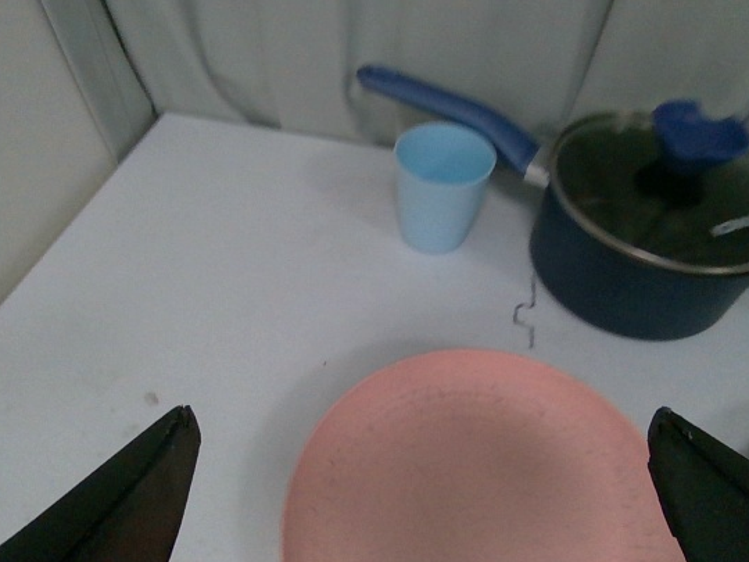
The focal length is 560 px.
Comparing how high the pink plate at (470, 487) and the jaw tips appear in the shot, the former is lower.
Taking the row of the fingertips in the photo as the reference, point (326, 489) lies below it.
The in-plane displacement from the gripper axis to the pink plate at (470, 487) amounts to 2.3 inches to the right and 7.9 inches down.
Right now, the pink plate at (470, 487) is 10.3 inches from the gripper tips.
